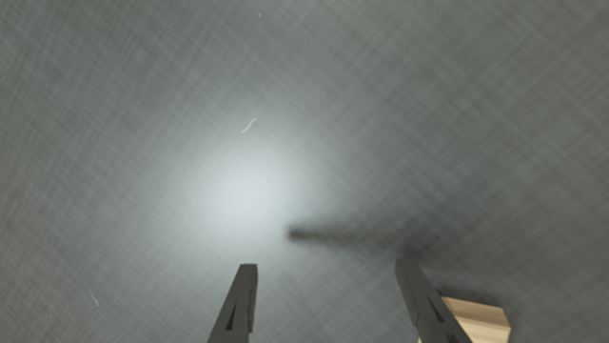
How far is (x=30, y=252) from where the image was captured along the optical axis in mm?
170

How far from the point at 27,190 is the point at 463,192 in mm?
185

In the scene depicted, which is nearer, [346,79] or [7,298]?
[346,79]

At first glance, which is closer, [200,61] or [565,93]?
[565,93]

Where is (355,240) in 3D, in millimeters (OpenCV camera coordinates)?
(18, 25, 125)

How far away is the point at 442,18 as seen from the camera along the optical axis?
4.04 inches

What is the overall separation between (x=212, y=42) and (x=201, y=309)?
10.8 cm

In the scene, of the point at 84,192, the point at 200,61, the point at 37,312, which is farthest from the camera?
the point at 37,312

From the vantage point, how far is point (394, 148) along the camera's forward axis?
11.4cm

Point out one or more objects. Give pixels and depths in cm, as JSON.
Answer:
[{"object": "block", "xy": [480, 321], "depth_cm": 10.8}]

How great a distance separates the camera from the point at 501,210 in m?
0.110

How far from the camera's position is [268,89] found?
0.121 meters

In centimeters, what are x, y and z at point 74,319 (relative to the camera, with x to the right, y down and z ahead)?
(-11.3, 7.3, 17.3)

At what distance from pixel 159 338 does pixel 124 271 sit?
3.5cm

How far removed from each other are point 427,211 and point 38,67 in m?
0.163

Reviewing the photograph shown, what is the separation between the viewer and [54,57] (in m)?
0.141

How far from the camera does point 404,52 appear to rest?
10.7 centimetres

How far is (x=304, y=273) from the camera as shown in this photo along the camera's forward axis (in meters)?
0.133
